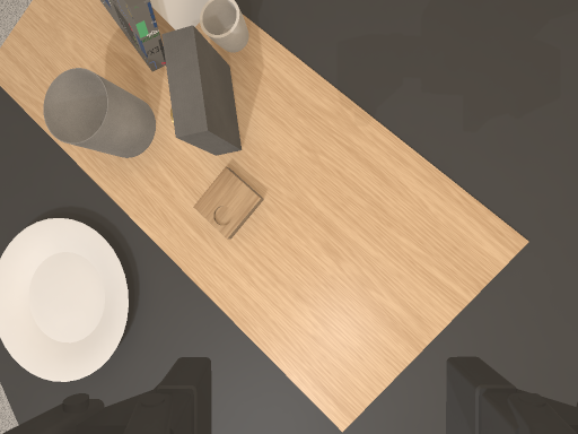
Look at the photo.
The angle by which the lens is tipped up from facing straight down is 13 deg.
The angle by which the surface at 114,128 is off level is 89 deg.
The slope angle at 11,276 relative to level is 17 deg.
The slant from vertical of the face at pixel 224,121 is 0 deg.
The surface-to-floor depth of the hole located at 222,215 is 4 mm.
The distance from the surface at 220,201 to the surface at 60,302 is 257 mm.
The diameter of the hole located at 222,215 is 22 mm.
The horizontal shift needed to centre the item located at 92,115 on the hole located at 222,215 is 173 mm.
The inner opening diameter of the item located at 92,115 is 76 mm.
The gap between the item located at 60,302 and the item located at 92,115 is 91 mm.
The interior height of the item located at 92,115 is 81 mm.
